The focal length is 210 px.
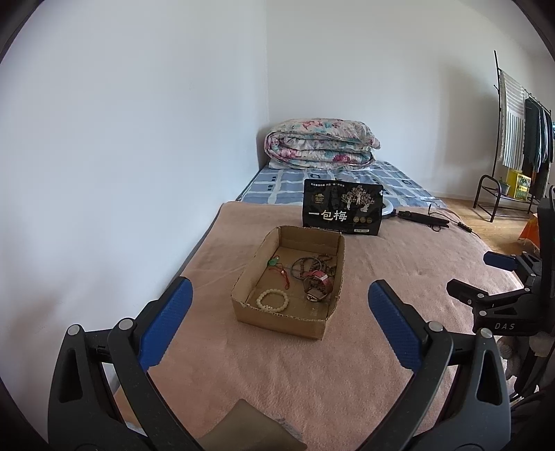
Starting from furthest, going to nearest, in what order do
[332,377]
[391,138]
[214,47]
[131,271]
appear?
[391,138], [214,47], [131,271], [332,377]

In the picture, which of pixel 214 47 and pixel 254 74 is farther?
pixel 254 74

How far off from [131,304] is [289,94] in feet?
5.78

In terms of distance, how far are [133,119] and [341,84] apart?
5.535 ft

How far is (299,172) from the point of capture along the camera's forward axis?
1278mm

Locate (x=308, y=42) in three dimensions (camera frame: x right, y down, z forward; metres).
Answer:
(0.247, -1.458, 1.317)

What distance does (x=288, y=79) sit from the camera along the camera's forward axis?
1.50 meters

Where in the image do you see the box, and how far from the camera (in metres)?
[278, 317], 0.301 metres

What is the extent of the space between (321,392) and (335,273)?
0.842 ft

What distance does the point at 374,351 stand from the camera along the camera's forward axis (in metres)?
0.28

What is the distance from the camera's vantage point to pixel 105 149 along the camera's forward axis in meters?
0.24

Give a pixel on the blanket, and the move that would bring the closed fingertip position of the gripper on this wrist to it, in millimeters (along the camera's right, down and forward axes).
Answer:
(312, 364), offset (54, 192, 143)

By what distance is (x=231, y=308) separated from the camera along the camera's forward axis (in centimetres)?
38.0

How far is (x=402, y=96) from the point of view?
142.2 cm

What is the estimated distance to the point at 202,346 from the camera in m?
0.30

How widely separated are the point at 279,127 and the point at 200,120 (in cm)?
75.7

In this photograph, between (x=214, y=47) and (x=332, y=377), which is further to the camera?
(x=214, y=47)

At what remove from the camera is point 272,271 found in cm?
47.4

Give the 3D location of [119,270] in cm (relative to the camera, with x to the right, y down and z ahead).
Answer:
(-27.8, 9.0, 29.1)
